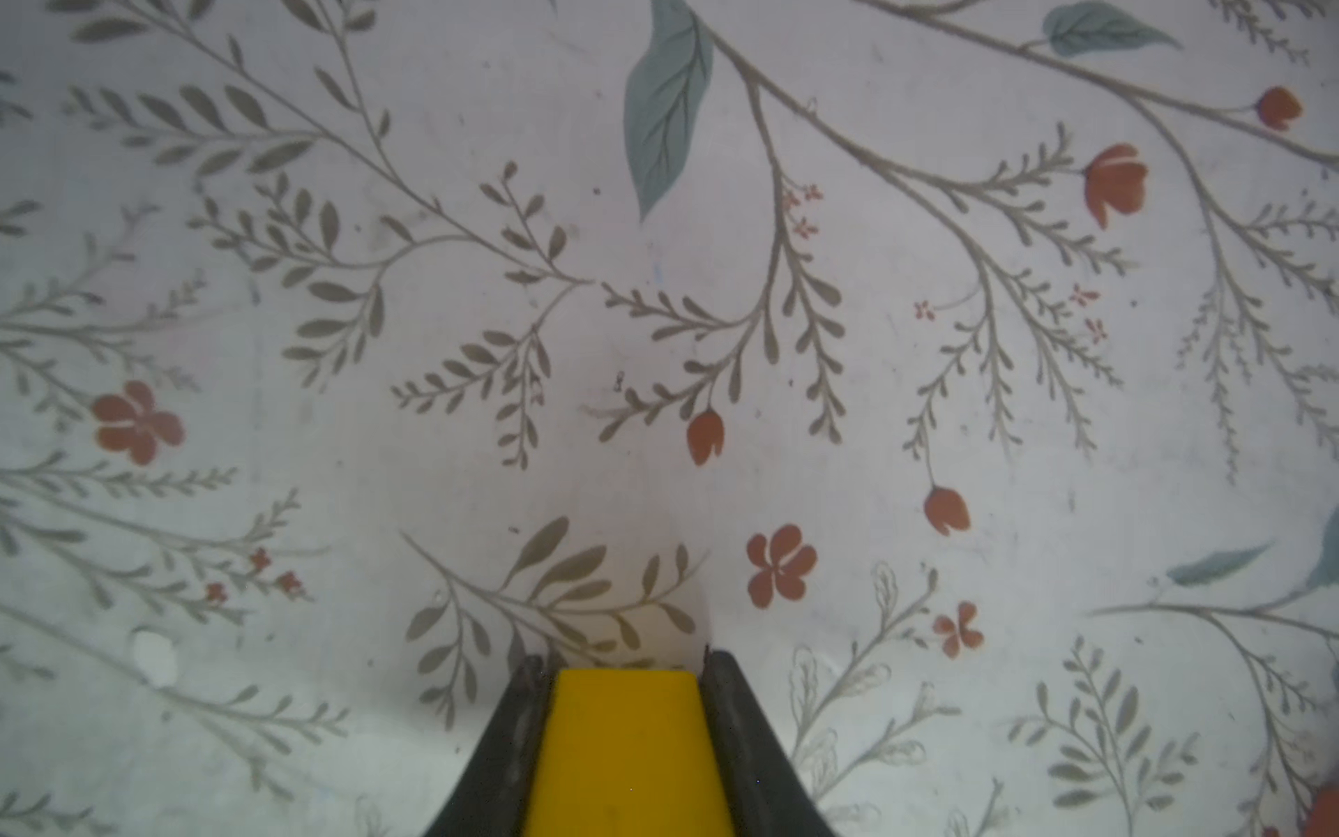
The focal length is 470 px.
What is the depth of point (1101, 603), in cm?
10.9
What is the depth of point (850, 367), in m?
0.099
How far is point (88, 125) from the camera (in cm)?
8.2
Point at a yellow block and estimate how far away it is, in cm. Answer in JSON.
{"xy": [625, 774], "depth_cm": 7.0}
